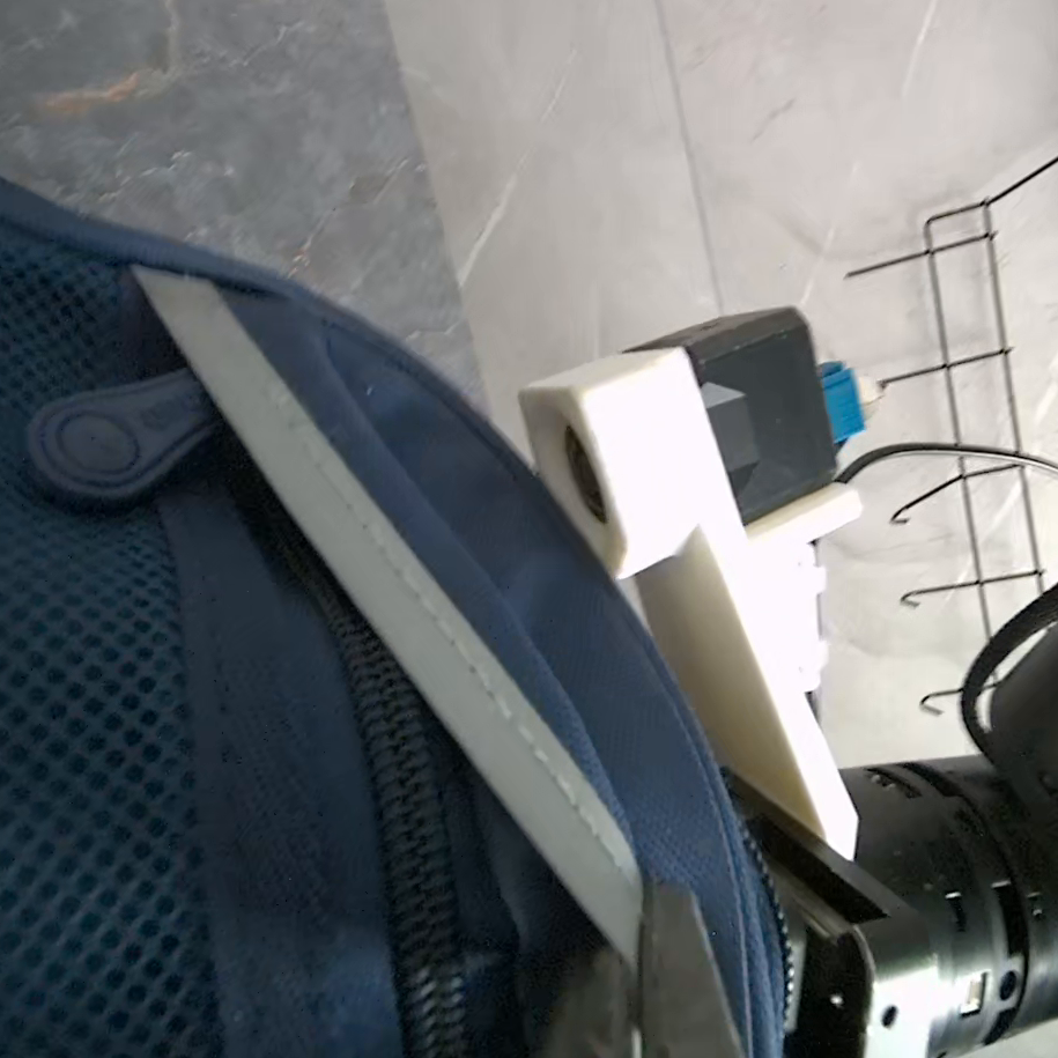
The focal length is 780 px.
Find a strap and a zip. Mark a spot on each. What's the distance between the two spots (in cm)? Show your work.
Strap: at (437, 646), depth: about 9.4 cm
Zip: at (399, 724), depth: about 9.8 cm
Gap across the image: about 1.1 cm
Depth gap = 9.8 - 9.4 = 0.4 cm
Distance = sqrt(gap across the image^2 + depth gap^2) = sqrt(1.1^2 + 0.4^2) = 1.2 cm
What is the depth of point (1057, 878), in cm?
15.4
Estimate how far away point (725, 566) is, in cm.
12.4
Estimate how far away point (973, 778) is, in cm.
16.3
